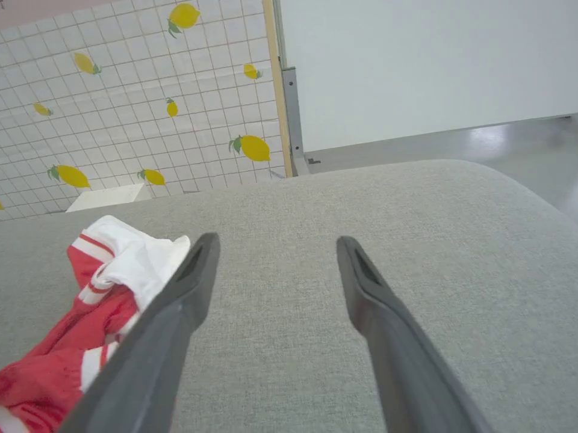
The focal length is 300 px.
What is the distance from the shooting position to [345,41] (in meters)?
0.898

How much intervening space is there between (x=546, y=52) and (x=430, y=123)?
0.401 meters

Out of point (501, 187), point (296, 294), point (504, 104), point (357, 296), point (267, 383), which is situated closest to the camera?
point (357, 296)

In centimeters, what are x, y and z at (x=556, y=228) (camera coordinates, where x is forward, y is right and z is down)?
(30.9, 26.9, 1.2)

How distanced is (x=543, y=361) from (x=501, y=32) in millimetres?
1093

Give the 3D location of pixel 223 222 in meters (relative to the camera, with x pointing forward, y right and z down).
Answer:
(0.350, -0.078, 0.007)

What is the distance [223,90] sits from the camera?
78.1 centimetres

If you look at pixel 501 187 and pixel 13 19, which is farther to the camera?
pixel 13 19

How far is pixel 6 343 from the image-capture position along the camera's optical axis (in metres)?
0.235

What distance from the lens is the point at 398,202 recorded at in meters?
0.350

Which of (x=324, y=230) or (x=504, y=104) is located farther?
(x=504, y=104)

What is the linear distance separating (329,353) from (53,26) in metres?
0.922

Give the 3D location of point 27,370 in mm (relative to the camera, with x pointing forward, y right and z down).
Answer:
(157, -151, 89)

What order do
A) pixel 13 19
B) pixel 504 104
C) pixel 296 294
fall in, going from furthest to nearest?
pixel 504 104 > pixel 13 19 > pixel 296 294

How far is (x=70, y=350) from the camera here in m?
0.174

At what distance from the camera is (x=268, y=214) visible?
13.90 inches

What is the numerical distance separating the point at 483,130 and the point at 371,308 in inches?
53.66

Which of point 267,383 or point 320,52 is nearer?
point 267,383

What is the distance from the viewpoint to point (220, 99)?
79.3 centimetres

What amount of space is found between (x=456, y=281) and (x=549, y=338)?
69 mm

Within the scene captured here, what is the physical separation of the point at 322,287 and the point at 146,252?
153 millimetres

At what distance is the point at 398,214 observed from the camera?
0.333 m

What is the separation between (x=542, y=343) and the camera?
8.50 inches
